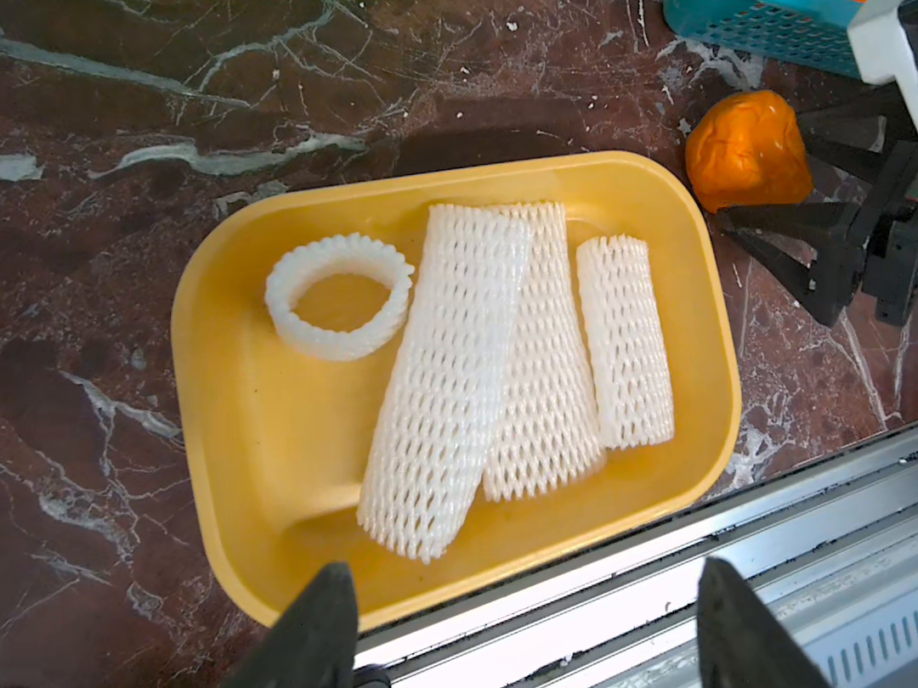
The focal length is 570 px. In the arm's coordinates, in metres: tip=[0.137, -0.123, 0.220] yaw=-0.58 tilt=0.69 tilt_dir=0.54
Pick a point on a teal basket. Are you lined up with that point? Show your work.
Teal basket: at (716, 18)
Spot straight below the gripper: (397, 451)
Error right in the image ≈ 0.178 m
Error up in the image ≈ 0.219 m
Image right, in the arm's axes = (cos(yaw), sin(yaw)) = (cos(-0.58), sin(-0.58)) = (0.836, -0.548)
Image up, in the arm's axes = (-sin(yaw), cos(yaw)) = (0.548, 0.836)
Move = error right · image right + error up · image up = 0.178 · (0.836, -0.548) + 0.219 · (0.548, 0.836) = (0.269, 0.086) m
Target = tip + move = (0.137, -0.123) + (0.269, 0.086) = (0.406, -0.037) m
Length of the move = √(0.269² + 0.086²) = 0.282 m
Lined up (within 0.02 m)? 0.282 ≥ 0.02, so no
